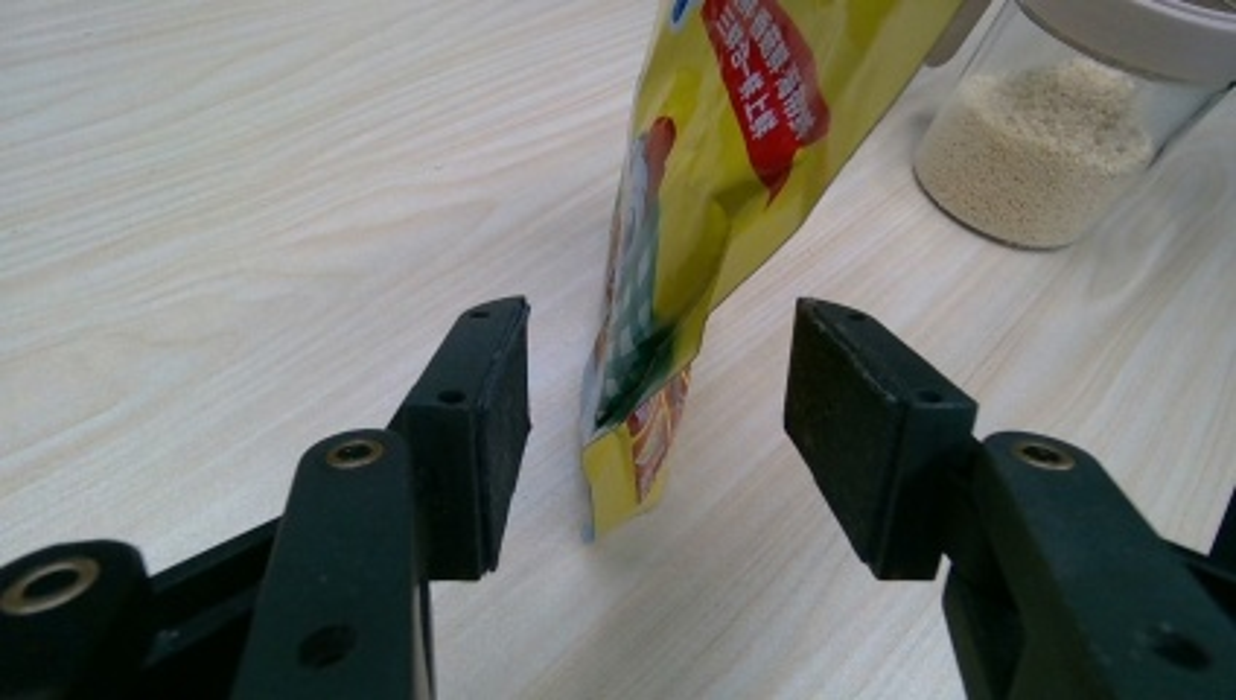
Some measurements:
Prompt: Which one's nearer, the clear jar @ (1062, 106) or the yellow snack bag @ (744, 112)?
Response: The yellow snack bag

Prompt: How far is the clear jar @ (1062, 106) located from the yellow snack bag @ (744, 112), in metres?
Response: 0.207 meters

